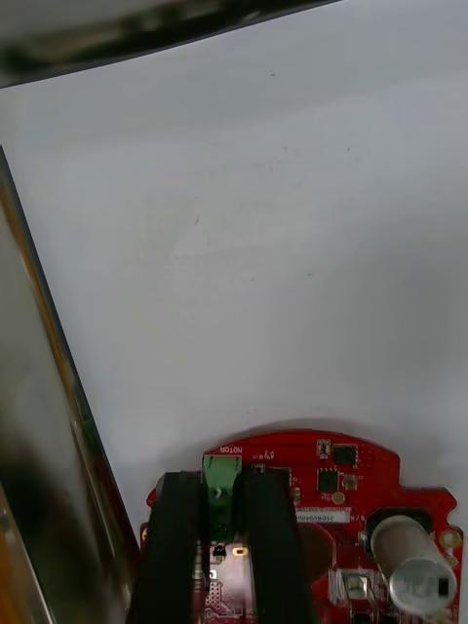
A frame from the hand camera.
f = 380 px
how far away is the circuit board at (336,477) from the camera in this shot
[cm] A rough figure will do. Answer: 11 cm
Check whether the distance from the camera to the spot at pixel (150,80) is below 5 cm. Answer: no
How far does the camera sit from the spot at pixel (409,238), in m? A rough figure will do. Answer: 0.10 m
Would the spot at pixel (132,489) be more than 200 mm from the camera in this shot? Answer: no
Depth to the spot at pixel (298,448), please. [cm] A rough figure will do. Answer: 11 cm
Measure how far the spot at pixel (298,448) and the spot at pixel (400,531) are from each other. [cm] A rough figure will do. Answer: 3 cm
